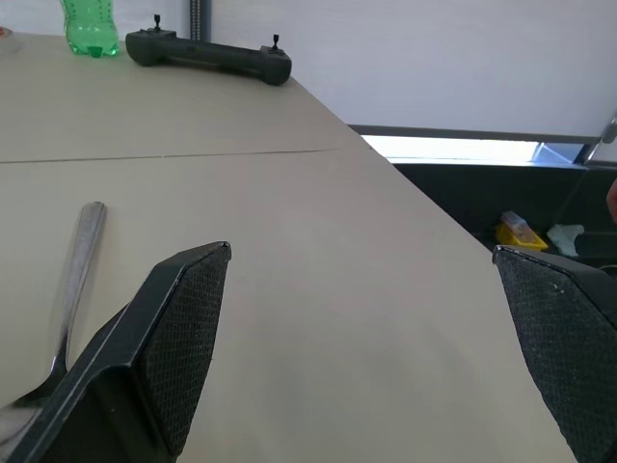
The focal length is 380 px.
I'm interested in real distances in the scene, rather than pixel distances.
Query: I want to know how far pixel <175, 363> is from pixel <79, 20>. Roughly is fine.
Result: 60cm.
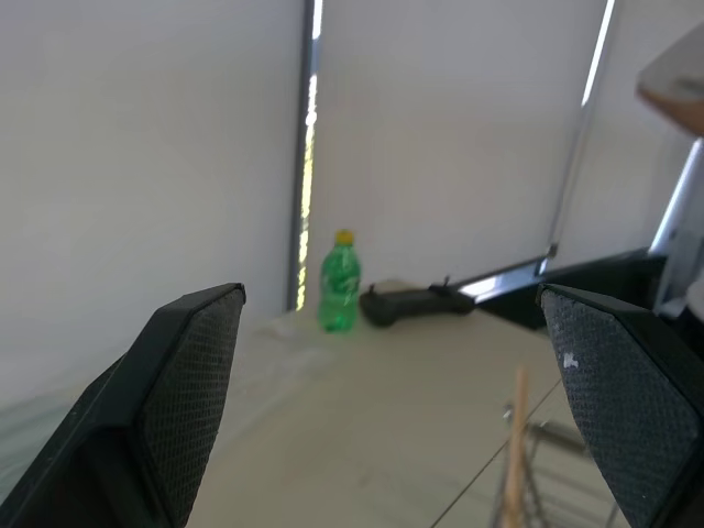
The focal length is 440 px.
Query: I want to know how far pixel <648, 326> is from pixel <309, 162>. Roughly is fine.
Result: 82cm.
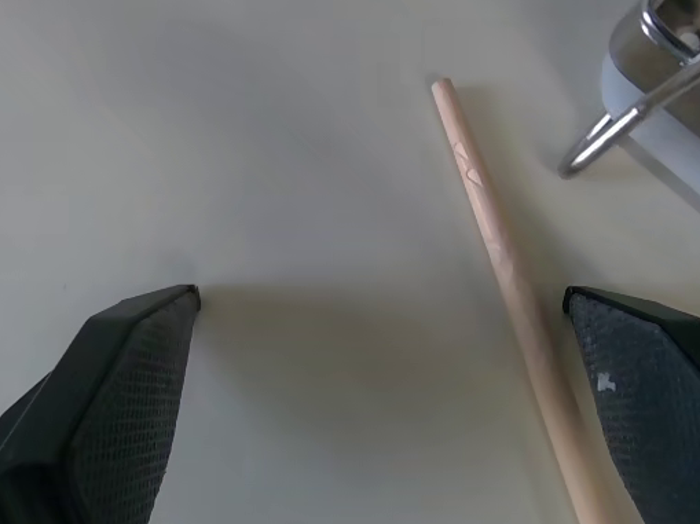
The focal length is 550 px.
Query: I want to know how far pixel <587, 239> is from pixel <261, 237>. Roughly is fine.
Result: 6cm.
